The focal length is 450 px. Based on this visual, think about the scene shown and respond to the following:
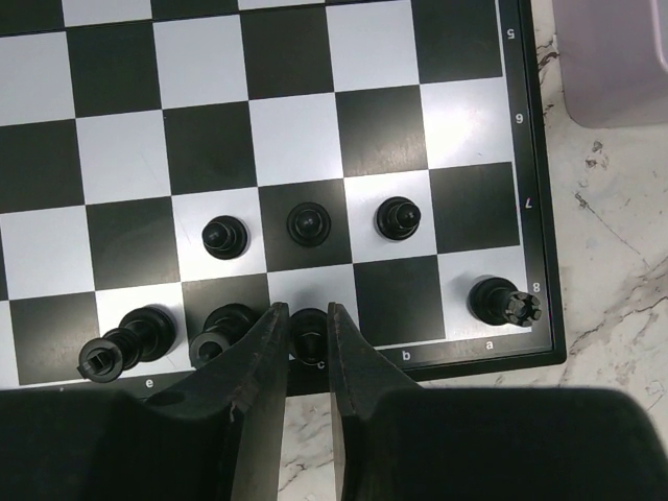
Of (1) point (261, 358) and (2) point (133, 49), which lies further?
(2) point (133, 49)

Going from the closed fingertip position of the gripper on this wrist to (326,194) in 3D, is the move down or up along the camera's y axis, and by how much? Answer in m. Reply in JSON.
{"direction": "up", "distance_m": 0.041}

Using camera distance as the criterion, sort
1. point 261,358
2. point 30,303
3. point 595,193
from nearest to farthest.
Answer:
point 261,358 < point 30,303 < point 595,193

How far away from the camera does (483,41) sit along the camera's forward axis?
0.168m

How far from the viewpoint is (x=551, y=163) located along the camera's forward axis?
186mm

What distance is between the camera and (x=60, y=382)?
163 mm

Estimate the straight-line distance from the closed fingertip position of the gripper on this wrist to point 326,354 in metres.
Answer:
0.020

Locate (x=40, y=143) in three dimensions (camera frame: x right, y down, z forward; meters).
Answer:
(-0.107, -0.039, 0.162)

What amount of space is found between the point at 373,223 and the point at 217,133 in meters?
0.066

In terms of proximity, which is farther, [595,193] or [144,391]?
[595,193]

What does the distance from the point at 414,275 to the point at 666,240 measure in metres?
0.112

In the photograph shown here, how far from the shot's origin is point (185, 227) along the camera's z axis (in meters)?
0.164

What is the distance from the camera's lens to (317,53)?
166 mm

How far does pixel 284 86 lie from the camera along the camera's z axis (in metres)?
0.165

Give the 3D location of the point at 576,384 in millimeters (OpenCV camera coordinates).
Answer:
(101, 56, 187)

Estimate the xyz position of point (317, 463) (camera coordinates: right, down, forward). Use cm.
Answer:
(-0.7, 8.7, 18.3)

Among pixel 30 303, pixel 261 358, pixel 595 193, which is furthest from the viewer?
pixel 595 193

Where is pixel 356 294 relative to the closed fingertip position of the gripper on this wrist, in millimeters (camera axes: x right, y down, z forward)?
(17, -4, 18)

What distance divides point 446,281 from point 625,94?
3.49 inches

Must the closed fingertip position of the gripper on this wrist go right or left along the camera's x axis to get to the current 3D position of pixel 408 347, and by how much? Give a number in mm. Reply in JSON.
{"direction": "right", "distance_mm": 36}

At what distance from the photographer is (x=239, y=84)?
0.540 ft

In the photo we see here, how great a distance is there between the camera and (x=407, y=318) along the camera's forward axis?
0.167 metres

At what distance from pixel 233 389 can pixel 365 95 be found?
12.3cm

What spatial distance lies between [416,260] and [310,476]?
3.89 inches

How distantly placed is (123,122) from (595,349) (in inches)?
8.12

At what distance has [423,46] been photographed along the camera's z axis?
0.549 feet
